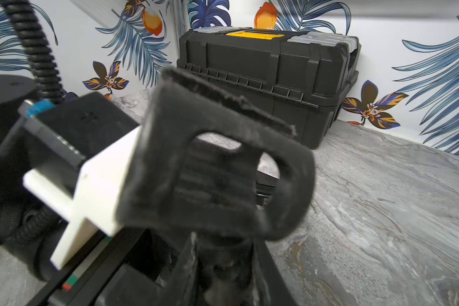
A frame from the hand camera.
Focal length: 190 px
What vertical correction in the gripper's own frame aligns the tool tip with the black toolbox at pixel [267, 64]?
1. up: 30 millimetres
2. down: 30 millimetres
1
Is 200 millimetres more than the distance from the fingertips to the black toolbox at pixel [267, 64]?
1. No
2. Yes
1
